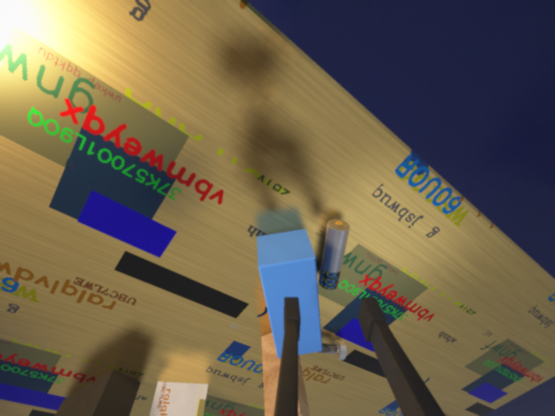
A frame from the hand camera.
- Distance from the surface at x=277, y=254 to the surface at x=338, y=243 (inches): 1.6 in
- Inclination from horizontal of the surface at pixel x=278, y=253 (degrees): 90°
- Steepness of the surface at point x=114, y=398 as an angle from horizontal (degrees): 90°
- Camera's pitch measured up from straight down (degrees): 29°
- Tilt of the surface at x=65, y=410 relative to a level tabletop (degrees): 90°
